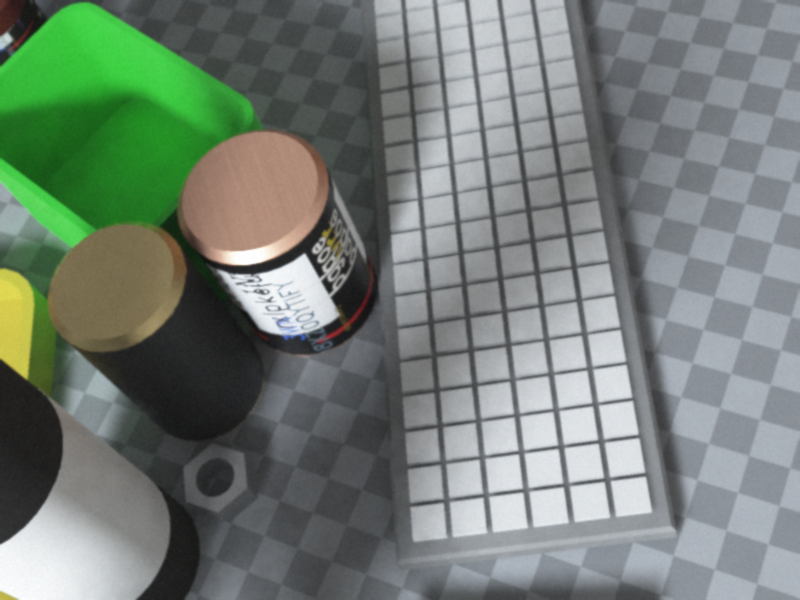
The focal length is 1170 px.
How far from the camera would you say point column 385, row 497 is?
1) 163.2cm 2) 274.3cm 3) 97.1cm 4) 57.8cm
4) 57.8cm
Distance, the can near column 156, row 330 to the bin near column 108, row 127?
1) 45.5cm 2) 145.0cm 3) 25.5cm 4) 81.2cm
3) 25.5cm
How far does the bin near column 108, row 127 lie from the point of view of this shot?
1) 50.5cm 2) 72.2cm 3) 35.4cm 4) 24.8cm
2) 72.2cm
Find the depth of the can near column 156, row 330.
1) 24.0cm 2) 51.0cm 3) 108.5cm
2) 51.0cm
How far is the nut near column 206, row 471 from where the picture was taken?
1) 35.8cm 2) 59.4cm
2) 59.4cm
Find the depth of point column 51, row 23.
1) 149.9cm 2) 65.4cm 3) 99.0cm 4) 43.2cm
2) 65.4cm
